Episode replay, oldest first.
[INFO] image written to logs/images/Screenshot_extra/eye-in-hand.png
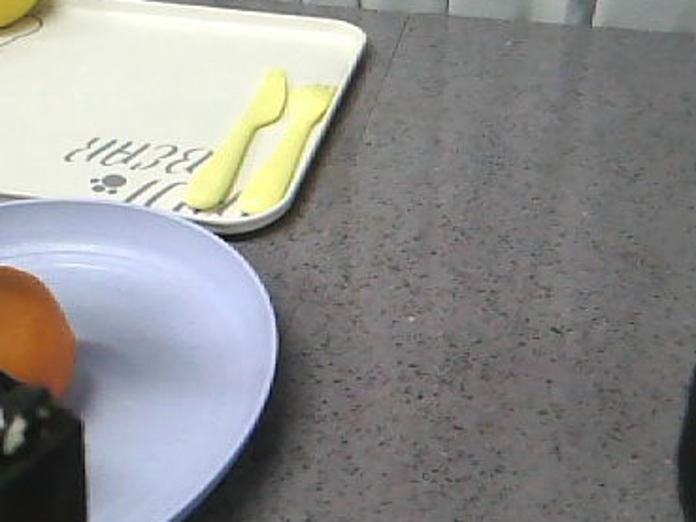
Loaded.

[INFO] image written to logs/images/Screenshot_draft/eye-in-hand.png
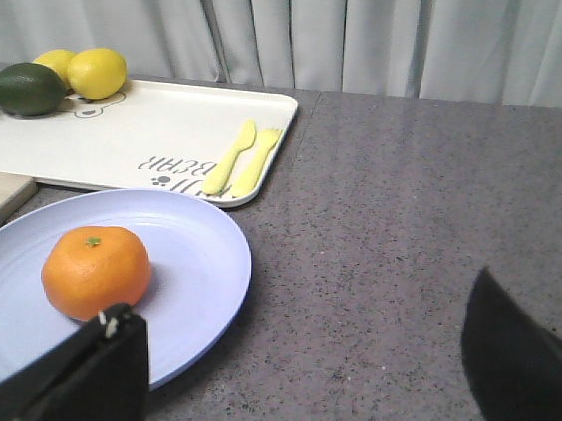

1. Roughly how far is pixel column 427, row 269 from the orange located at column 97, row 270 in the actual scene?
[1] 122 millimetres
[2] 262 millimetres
2
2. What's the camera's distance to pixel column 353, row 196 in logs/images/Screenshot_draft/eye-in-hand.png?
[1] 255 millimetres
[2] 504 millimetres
2
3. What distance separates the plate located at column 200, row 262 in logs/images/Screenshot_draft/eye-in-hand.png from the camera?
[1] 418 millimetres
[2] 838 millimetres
1
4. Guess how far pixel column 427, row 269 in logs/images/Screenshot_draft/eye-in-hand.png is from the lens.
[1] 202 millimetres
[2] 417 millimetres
2
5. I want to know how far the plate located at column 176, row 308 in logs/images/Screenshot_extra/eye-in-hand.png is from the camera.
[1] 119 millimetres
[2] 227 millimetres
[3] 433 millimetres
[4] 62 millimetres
3
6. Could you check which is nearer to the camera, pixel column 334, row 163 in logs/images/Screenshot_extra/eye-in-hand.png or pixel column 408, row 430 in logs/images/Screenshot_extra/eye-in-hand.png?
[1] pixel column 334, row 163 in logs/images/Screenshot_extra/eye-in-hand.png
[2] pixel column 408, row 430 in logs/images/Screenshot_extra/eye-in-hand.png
2
